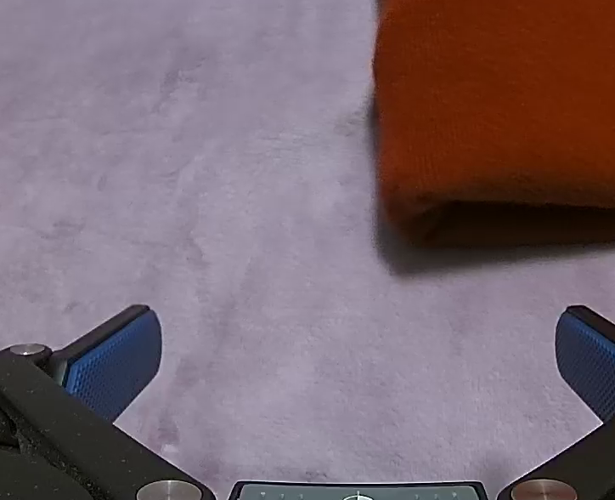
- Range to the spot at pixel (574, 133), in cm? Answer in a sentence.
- The distance between the lens and the spot at pixel (574, 133) is 21.2 cm.
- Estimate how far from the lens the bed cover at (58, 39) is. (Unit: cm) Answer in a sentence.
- From where the picture was taken, the bed cover at (58, 39) is about 33.0 cm away.
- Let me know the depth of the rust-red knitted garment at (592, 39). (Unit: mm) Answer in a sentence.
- The rust-red knitted garment at (592, 39) sits 225 mm from the camera.
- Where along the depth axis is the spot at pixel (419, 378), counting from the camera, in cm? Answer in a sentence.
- The z-distance from the camera to the spot at pixel (419, 378) is 22.4 cm.
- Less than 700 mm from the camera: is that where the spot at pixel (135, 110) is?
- yes
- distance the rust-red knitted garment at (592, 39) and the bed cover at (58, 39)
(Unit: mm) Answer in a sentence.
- The rust-red knitted garment at (592, 39) and the bed cover at (58, 39) sit about 282 mm from each other.
